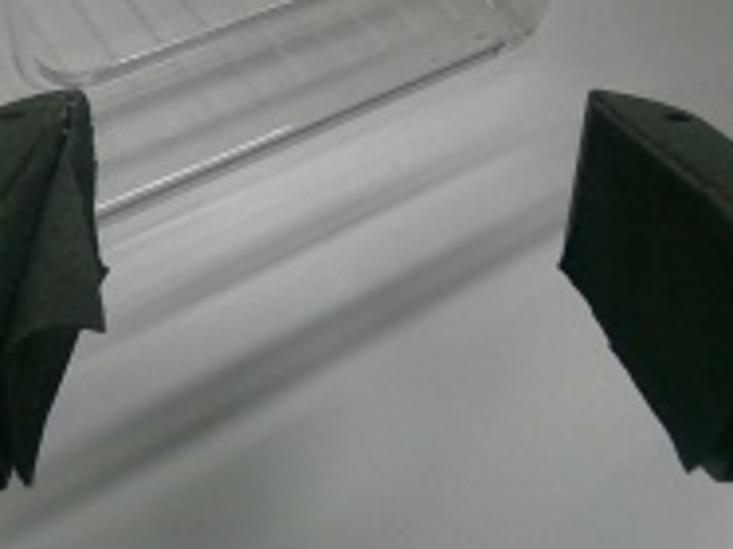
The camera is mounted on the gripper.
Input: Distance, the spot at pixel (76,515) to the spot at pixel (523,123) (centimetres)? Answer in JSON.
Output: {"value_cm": 11.7}
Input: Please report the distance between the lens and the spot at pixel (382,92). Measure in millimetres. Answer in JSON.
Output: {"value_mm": 178}
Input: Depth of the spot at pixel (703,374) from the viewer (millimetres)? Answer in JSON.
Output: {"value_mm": 87}
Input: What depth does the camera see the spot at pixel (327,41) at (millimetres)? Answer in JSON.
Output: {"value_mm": 182}
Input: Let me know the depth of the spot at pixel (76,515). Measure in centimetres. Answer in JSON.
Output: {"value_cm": 12.7}
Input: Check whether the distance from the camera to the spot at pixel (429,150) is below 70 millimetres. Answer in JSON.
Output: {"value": false}
